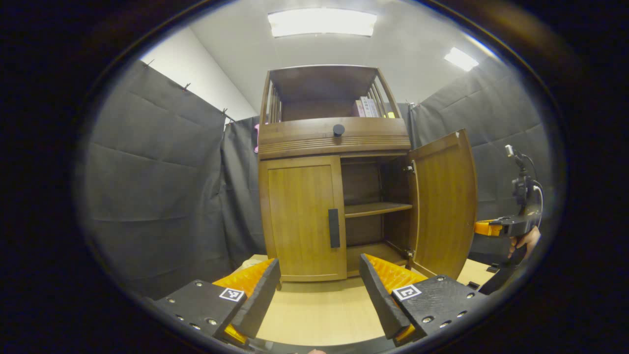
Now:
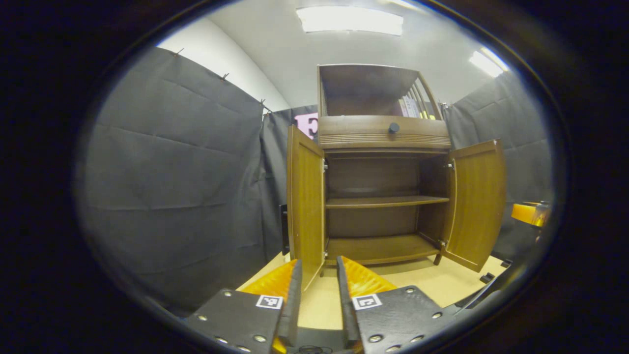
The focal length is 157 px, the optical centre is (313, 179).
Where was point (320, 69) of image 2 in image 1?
[270, 73]
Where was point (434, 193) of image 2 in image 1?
[397, 200]
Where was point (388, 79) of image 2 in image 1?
[343, 79]
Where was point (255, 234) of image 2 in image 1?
[220, 247]
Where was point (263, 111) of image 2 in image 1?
[225, 121]
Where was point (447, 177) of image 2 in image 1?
[408, 181]
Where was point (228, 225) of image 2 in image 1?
[191, 239]
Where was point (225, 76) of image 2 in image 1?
[186, 87]
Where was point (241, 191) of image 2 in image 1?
[201, 204]
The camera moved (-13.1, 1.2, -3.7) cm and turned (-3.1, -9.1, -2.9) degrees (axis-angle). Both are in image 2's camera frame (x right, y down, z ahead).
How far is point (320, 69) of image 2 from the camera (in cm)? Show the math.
In image 1: (270, 73)
Lens distortion: too large to triangulate
Estimated depth: about 67.9 cm
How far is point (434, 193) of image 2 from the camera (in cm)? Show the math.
In image 1: (397, 200)
Lens distortion: too large to triangulate
Estimated depth: about 62.8 cm
